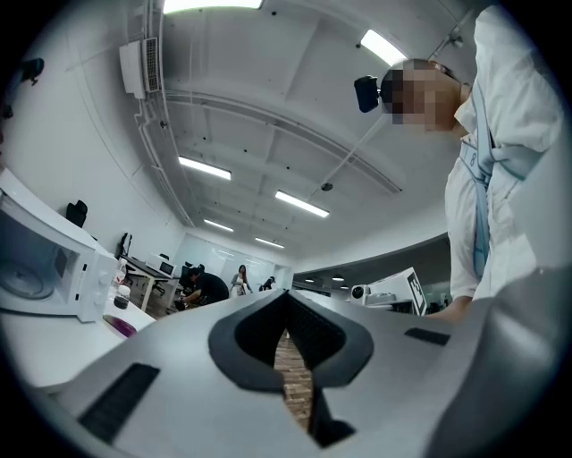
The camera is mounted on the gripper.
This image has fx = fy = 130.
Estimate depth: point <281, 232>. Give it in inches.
Roughly 235.1 in
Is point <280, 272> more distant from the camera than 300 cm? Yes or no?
Yes
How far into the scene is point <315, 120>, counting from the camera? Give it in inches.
Roughly 69.5 in
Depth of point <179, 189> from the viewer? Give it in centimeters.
Roughly 375.1 cm
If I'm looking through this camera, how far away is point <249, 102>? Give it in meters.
Roughly 1.631 m
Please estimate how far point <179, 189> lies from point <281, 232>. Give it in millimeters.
Roughly 4322 mm
